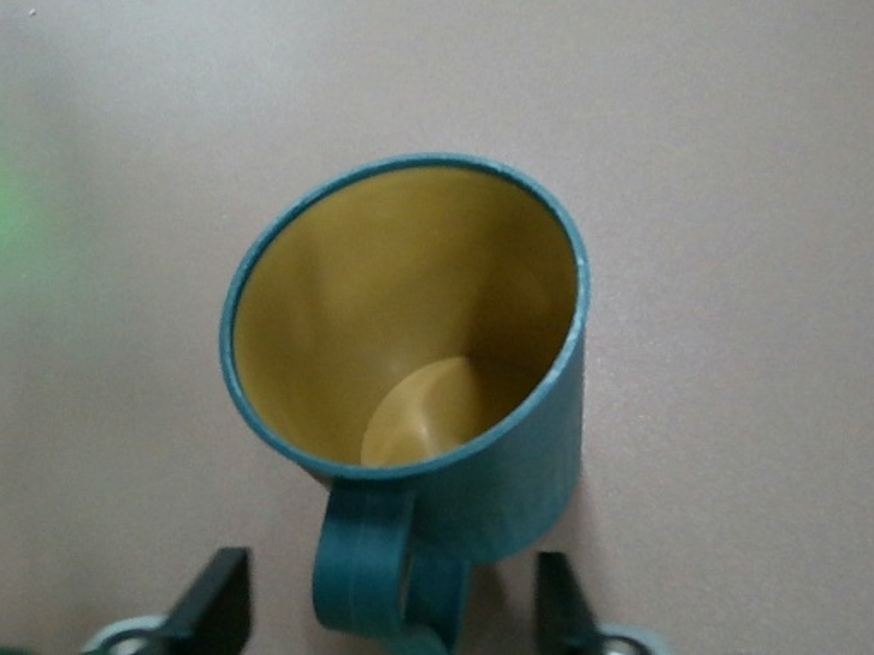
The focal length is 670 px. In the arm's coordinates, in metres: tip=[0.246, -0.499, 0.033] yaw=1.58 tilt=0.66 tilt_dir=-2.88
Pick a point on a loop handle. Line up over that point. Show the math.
Loop handle: pixel (387, 584)
Where the gripper would land: (392, 601)
Offset right in the picture ≈ 0.010 m
Offset up in the picture ≈ -0.004 m
Picture right, in the arm's axes = (cos(yaw), sin(yaw)) = (cos(1.58), sin(1.58)) = (-0.009, 1.000)
Picture up, in the arm's axes = (-sin(yaw), cos(yaw)) = (-1.000, -0.009)
Move = offset right × picture right + offset up × picture up = 0.010 × (-0.009, 1.000) + (-0.004) × (-1.000, -0.009) = (0.004, 0.010) m
Goal = tip + move = (0.246, -0.499) + (0.004, 0.010) = (0.250, -0.489) m
Length of the move = √(0.004² + 0.010²) = 0.011 m
Lined up to begin with (within 0.02 m)? 0.011 < 0.02, so yes
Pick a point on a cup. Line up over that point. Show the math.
Cup: pixel (404, 353)
Where the gripper would land: (392, 601)
Offset right in the picture ≈ -0.003 m
Offset up in the picture ≈ 0.085 m
Picture right, in the arm's axes = (cos(yaw), sin(yaw)) = (cos(1.58), sin(1.58)) = (-0.009, 1.000)
Picture up, in the arm's axes = (-sin(yaw), cos(yaw)) = (-1.000, -0.009)
Move = offset right × picture right + offset up × picture up = -0.003 × (-0.009, 1.000) + 0.085 × (-1.000, -0.009) = (-0.085, -0.004) m
Goal = tip + move = (0.246, -0.499) + (-0.085, -0.004) = (0.161, -0.503) m
Length of the move = √((-0.085)² + (-0.004)²) = 0.085 m
Lined up to begin with (within 0.02 m)? 0.085 ≥ 0.02, so no
